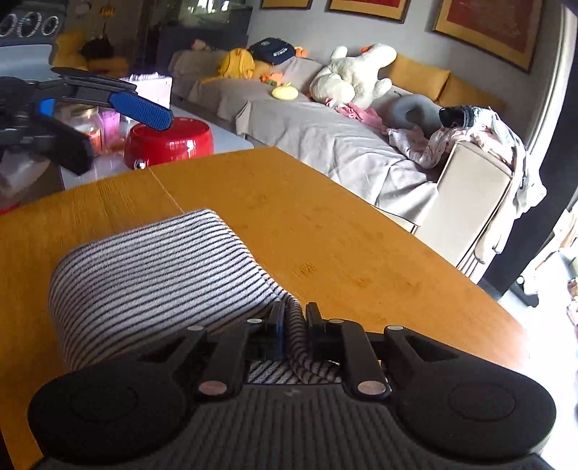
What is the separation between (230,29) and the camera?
6.751ft

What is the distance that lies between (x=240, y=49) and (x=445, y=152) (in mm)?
1684

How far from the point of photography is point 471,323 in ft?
0.886

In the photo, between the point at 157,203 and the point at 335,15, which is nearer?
the point at 157,203

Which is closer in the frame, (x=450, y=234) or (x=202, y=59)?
(x=450, y=234)

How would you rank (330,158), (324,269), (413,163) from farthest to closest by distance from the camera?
(330,158) > (413,163) > (324,269)

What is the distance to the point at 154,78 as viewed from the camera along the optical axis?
0.797m

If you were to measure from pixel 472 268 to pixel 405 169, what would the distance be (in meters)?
0.608

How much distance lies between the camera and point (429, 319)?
0.263m

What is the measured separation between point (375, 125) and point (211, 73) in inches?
54.85

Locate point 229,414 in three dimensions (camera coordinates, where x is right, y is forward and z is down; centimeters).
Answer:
(-1.3, 4.7, 3.5)

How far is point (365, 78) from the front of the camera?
133.2 cm

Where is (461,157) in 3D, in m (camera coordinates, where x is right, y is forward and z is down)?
(0.574, 0.753, -0.302)

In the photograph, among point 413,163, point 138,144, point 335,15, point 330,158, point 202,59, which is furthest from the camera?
point 202,59

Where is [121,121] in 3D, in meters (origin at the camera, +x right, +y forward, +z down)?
(-0.625, 0.767, -0.457)

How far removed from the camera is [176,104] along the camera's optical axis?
1.787 m

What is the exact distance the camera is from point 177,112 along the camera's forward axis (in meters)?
0.971

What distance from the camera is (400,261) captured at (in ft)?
1.092

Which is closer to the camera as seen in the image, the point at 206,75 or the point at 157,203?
the point at 157,203

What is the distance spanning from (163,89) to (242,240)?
0.943 metres

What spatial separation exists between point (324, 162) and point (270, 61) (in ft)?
4.195

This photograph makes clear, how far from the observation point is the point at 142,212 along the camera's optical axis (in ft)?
0.953

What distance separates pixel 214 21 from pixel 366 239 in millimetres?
2867
